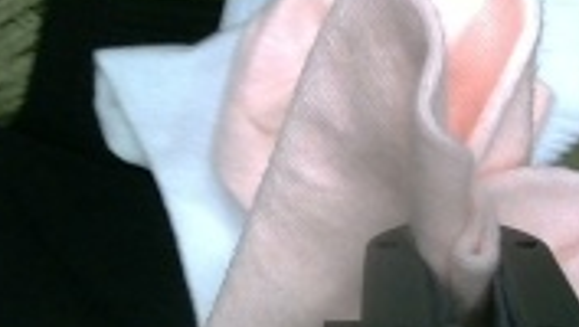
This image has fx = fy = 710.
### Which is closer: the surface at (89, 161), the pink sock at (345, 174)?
the pink sock at (345, 174)

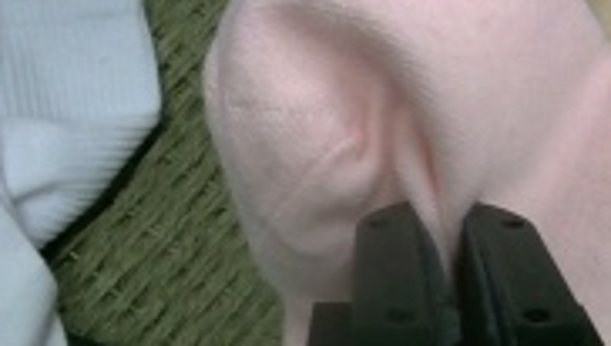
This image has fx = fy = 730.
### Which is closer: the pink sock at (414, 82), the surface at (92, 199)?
the pink sock at (414, 82)

